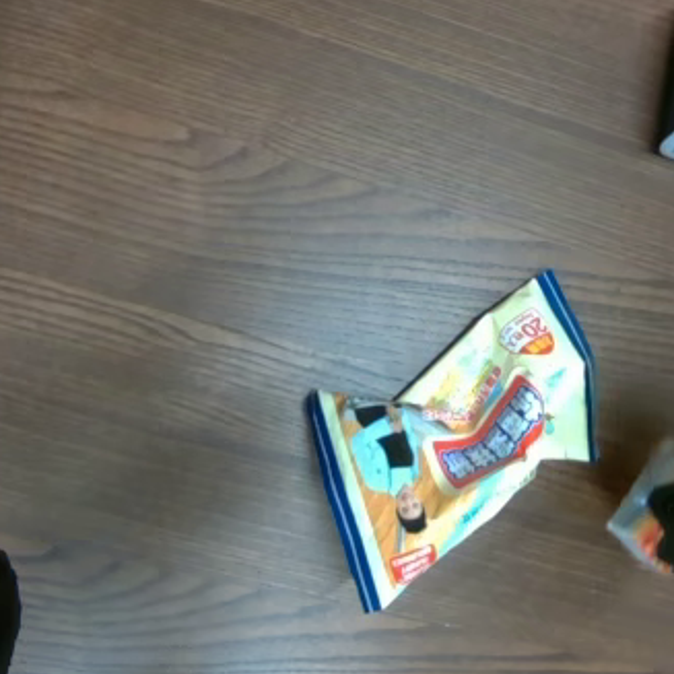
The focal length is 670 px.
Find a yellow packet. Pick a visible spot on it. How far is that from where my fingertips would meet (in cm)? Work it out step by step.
Where the fingertips would meet: pixel (353, 589), depth ≈ 9.5 cm
Yellow packet: pixel (431, 454), depth ≈ 41.9 cm
Forward = object depth - fingertip depth = 41.9 - 9.5 = 32.4 cm
Right of the fingertips ≈ 4.5 cm
Down from the fingertips ≈ 3.0 cm
Total distance = √(forward² + right² + down²) = √(32.4² + 4.5² + 3.0²) = 32.8 cm
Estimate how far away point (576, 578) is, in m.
0.482
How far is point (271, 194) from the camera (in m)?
0.455
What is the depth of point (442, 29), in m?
0.480
